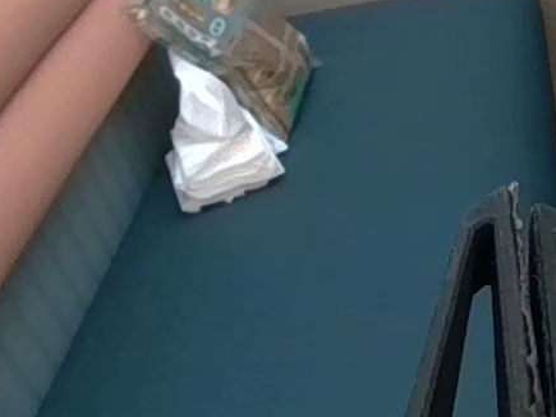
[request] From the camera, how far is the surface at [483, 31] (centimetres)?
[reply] 121.9 cm
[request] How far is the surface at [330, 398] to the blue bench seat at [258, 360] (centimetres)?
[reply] 9.4 cm
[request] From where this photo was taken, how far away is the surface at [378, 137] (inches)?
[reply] 41.6 in
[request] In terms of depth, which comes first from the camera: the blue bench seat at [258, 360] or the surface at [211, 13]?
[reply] The blue bench seat at [258, 360]
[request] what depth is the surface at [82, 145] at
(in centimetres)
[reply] 90.3 cm
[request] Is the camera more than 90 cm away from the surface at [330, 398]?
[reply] No
